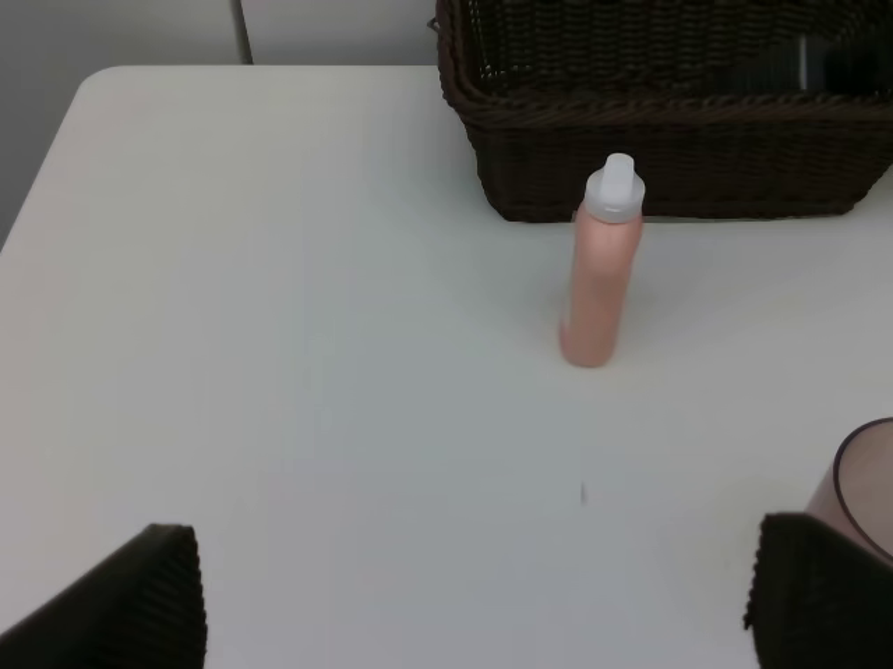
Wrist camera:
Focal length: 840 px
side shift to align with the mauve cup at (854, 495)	14.9 cm right
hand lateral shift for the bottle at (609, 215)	7.0 cm right
